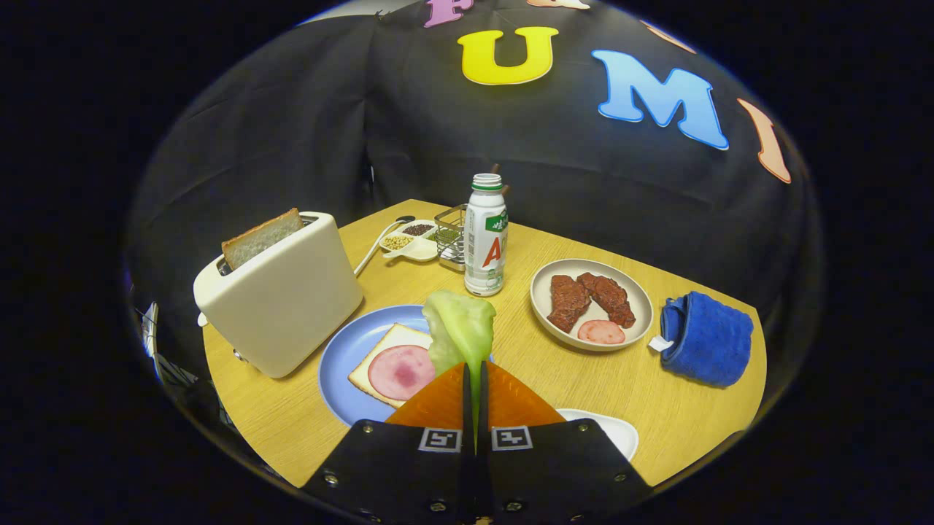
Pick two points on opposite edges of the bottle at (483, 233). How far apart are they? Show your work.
Real size ≈ 5.9 cm
Edges: (464, 233), (507, 235)
Size in the image = √((507 - 464)² + (235 - 233)²) = 43 px
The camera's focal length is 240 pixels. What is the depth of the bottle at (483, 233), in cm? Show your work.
Depth = focal length × real size / size in the image = 240 × 5.9 / 43 = 32.9 cm
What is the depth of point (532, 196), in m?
0.595
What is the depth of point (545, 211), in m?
0.600
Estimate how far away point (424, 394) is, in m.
0.097
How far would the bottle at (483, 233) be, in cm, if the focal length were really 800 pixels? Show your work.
Depth = focal length × real size / size in the image = 800 × 5.9 / 43 = 109.8 cm
